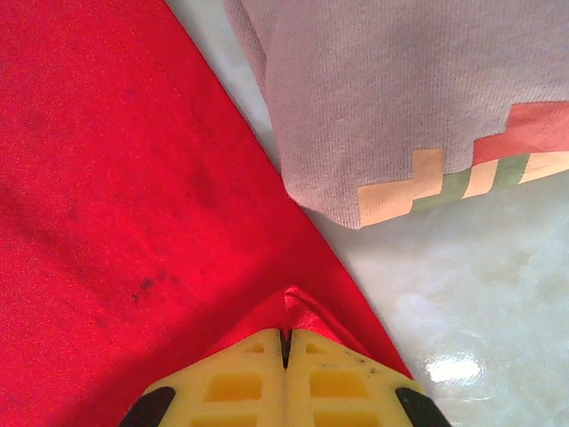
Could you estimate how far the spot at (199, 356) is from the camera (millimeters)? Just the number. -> 134
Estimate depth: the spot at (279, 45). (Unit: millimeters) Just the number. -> 83
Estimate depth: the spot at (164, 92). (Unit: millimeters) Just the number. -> 117
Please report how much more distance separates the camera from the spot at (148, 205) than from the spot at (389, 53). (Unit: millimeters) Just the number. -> 51
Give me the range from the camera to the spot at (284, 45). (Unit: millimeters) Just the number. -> 82
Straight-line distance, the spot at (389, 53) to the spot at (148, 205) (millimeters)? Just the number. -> 93
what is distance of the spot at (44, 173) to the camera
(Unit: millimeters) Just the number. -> 131
